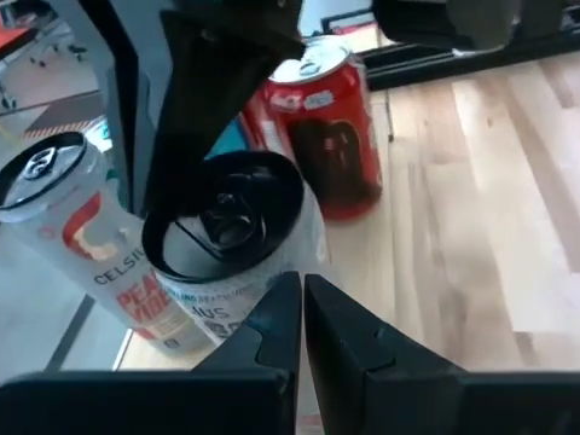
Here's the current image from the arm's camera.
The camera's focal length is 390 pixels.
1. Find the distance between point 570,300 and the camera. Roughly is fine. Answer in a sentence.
It's about 11 inches away.
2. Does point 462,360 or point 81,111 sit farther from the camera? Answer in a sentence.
Point 81,111 is the more distant one.
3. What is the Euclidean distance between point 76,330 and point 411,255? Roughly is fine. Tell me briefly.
~62 inches
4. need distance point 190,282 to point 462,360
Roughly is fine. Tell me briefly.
Approximately 9 inches.
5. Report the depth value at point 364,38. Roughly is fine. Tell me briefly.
Roughly 23 inches.
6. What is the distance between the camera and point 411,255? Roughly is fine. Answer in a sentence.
Its depth is about 13 inches.
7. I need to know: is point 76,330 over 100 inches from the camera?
No.
